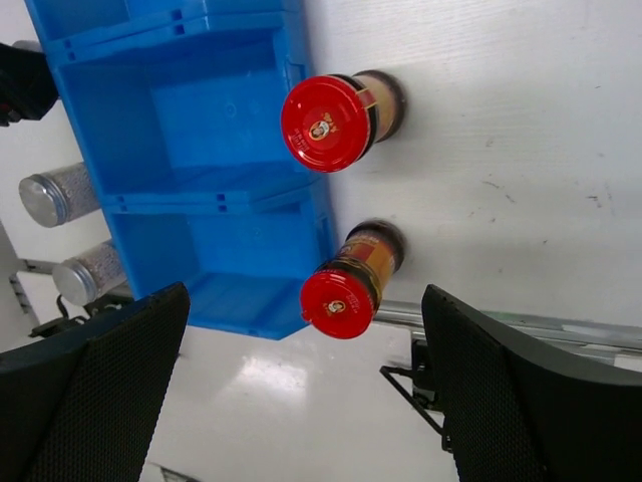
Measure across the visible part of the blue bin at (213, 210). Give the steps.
True size ≈ 30.7 cm
Edge pixels: (169, 18), (258, 336)
Size in the image = √((258 - 169)² + (336 - 18)²) = 330 px
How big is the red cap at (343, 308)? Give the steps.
True size ≈ 6.4 cm
Edge pixels: (305, 282), (368, 325)
Size in the image = √((368 - 305)² + (325 - 282)²) = 76 px
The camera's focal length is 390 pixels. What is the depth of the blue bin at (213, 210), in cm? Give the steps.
Distance = focal length · true size / size in the image = 390 · 30.7 / 330 = 36.3 cm
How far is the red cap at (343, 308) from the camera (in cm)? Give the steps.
Distance = focal length · true size / size in the image = 390 · 6.4 / 76 = 32.8 cm
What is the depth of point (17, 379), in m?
0.066
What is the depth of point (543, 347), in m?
0.087
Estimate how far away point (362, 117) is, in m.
0.262
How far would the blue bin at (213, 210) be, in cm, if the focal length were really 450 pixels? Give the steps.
Distance = focal length · true size / size in the image = 450 · 30.7 / 330 = 41.9 cm
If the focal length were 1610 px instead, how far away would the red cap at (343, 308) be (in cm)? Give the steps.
Distance = focal length · true size / size in the image = 1610 · 6.4 / 76 = 135.6 cm
